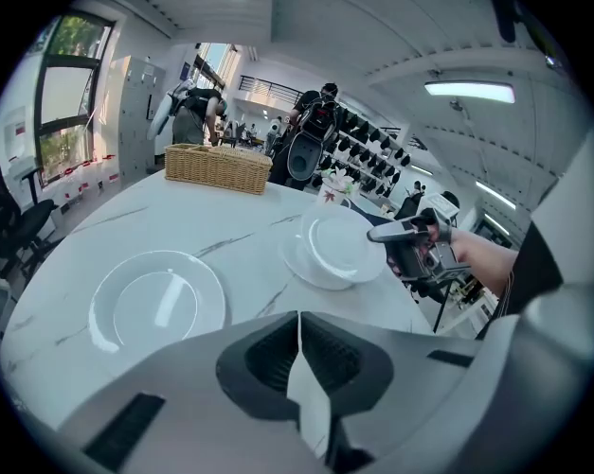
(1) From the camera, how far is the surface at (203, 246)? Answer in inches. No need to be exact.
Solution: 8
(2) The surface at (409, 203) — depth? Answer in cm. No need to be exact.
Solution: 180
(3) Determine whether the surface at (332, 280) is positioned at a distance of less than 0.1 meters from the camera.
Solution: no
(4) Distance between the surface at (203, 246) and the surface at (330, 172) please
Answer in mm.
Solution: 373
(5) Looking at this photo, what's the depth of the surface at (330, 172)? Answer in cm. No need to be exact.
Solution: 39
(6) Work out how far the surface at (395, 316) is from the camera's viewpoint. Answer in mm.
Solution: 205
